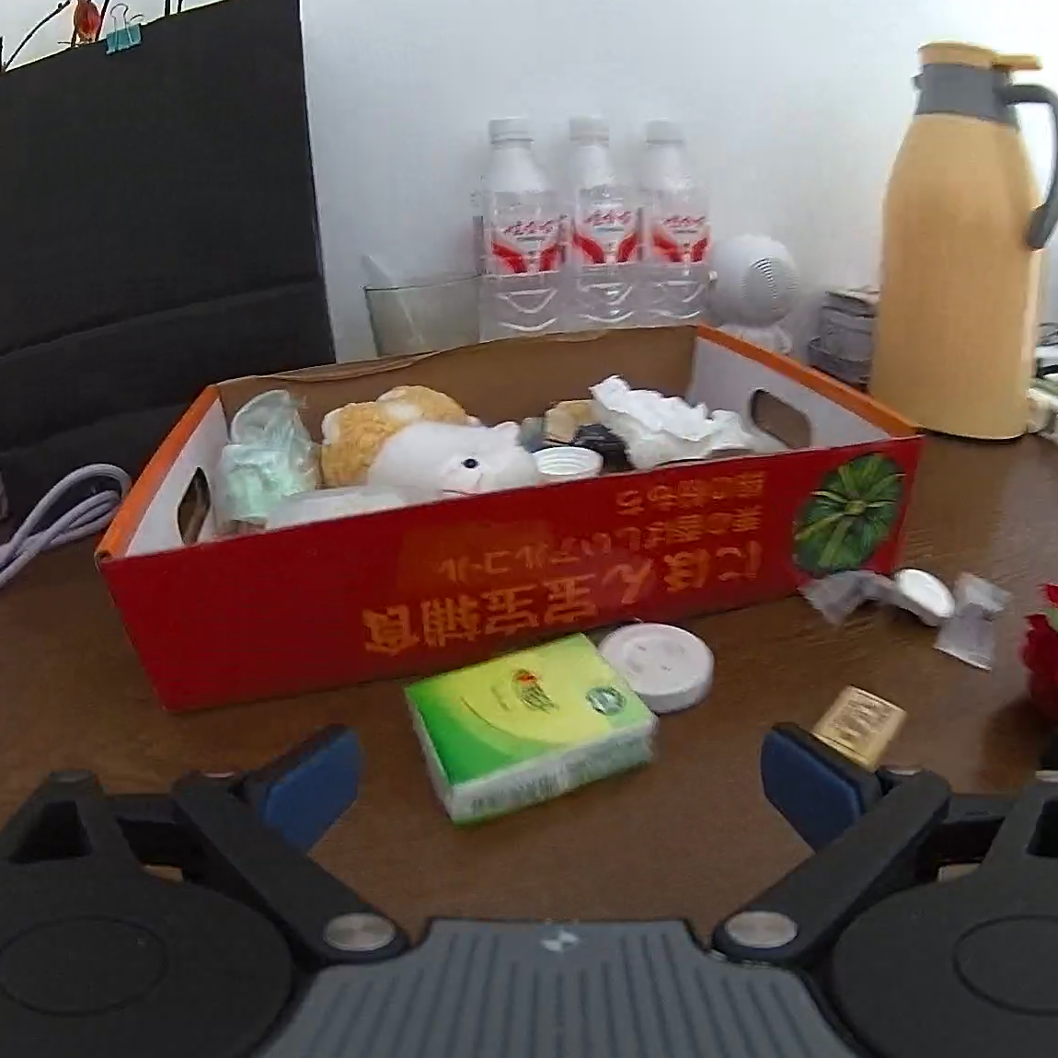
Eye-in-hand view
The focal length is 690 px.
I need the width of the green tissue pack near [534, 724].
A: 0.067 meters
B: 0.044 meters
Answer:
A
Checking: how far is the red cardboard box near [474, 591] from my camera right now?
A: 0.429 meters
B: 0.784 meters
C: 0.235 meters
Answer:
C
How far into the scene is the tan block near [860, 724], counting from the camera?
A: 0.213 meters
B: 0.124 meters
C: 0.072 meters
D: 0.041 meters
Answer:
A
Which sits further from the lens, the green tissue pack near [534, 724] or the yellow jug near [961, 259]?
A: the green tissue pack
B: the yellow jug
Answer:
B
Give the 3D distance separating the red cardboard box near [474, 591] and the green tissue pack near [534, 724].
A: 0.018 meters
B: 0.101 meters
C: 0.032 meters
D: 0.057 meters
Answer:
D
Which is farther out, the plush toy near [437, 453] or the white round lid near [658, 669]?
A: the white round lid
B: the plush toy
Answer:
B
